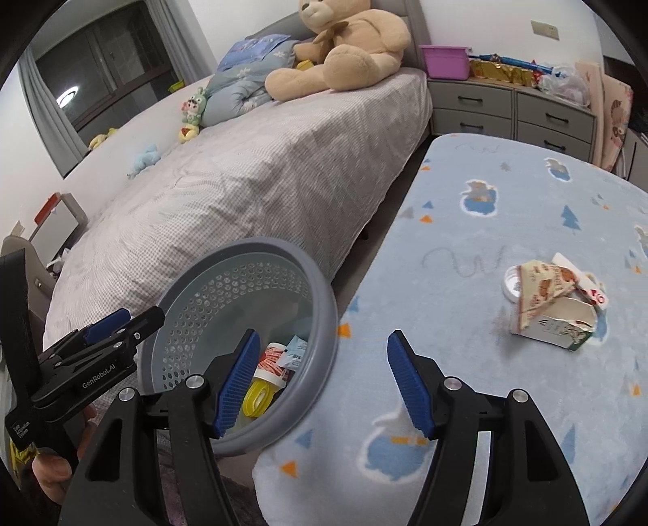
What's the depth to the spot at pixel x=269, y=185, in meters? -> approximately 0.478 meters
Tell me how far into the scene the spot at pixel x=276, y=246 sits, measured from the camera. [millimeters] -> approximately 290 millimeters
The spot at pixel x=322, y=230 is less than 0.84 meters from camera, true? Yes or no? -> yes
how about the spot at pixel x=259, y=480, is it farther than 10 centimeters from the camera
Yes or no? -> yes
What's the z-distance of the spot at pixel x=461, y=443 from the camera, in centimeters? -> approximately 4.8 centimeters
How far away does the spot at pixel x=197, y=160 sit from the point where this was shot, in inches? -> approximately 23.8 inches
